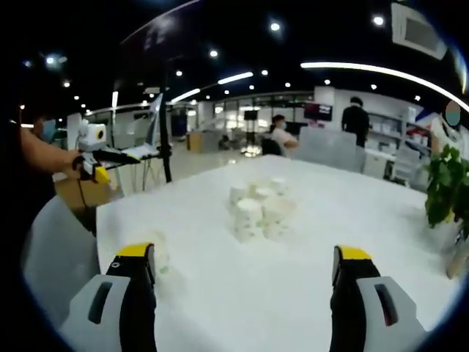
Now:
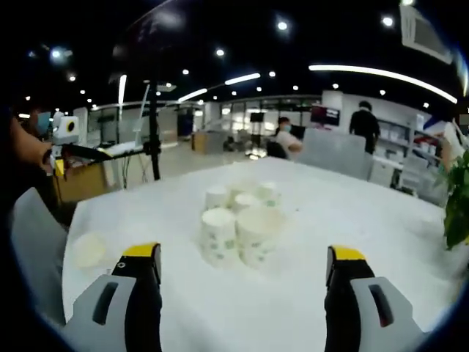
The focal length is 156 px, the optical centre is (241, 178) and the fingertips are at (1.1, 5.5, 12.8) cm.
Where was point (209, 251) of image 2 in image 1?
[243, 231]
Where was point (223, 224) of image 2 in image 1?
[255, 209]
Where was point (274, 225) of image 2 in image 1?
[287, 210]
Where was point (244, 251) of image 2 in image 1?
[268, 229]
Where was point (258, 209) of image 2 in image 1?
[274, 198]
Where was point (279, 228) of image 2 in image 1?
[293, 209]
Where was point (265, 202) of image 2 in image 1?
[277, 194]
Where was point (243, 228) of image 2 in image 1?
[268, 210]
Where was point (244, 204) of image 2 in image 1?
[264, 195]
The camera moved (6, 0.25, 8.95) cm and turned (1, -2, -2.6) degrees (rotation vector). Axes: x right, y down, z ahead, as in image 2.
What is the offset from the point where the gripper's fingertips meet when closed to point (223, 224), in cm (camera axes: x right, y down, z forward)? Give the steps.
Match in image 1: (255, 209)
Lens distortion: small
Corrected for the turn = (255, 209) rotated by (-1, 2, 2.6) degrees = (259, 213)
Parallax in x = 259 − 223 = 36 px
Pixels from centre = 259 − 241 = 18 px
Depth = (focal length × move right − pixels from centre × move ahead) / parallax = (156 × 6 − 18 × 8.95) / 36 = (936 − 161.1) / 36 = 774.9 / 36 = 21.5 cm
Right of the camera ≈ -2.6 cm
Down from the camera ≈ 6.7 cm
From the fingertips = (right, down, depth) − fingertips = (-2.6, 6.7, 21.5) − (1.1, 5.5, 12.8) = (-3.7, 1.2, 8.7) cm
Between the fingers? no
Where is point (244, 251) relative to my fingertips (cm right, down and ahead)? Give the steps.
Match in image 1: (268, 229)
Lens distortion: too large to triangulate
Depth by eye ≈ 22.6 cm
Right of the camera ≈ 0.4 cm
Down from the camera ≈ 11.6 cm
From the fingertips = (right, down, depth) − fingertips = (0.4, 11.6, 22.6) − (1.1, 5.5, 12.8) = (-0.7, 6.1, 9.8) cm
Between the fingers? no
